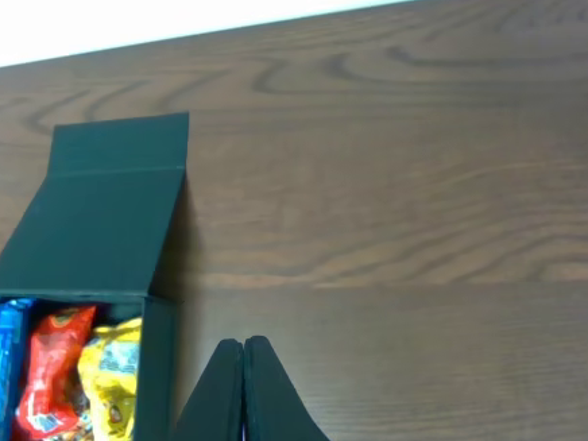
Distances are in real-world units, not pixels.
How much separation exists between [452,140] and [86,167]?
1.477ft

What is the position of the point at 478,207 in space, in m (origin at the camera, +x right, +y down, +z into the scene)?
(0.191, -0.014, 0.486)

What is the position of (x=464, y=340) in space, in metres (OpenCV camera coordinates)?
(0.164, 0.117, 0.453)

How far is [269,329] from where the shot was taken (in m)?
0.47

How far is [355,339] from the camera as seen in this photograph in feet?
1.52

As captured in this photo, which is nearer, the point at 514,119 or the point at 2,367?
the point at 2,367

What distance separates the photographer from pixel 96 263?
445mm

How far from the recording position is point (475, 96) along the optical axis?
51.9cm

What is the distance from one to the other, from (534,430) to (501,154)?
27.0cm

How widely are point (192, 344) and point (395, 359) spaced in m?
0.21

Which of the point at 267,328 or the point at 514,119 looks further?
the point at 514,119

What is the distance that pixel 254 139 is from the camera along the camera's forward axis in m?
0.54

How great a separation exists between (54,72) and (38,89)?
0.04 metres

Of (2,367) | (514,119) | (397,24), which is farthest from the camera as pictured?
(397,24)

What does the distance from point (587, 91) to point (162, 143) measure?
485mm

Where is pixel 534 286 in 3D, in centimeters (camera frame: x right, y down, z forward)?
(23.2, 6.4, 46.0)

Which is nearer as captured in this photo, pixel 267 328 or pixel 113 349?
pixel 113 349

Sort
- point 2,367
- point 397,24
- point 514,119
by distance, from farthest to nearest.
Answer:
point 397,24 → point 514,119 → point 2,367

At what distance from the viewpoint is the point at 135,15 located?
563mm

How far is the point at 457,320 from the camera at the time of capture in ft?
1.50

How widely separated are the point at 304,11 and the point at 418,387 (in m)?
0.47

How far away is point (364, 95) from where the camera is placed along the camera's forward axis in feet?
1.75

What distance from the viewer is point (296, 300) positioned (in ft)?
1.57
